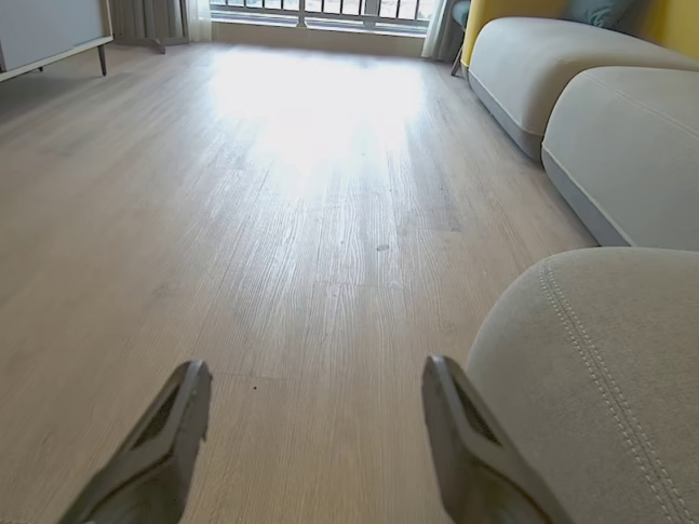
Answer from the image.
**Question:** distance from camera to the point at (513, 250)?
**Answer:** 50 in

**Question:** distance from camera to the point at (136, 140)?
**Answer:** 68 in

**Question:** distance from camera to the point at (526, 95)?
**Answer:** 70 in

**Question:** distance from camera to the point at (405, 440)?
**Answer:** 29 in

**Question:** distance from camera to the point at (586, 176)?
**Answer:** 51 in

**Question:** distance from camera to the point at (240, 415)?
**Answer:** 29 in

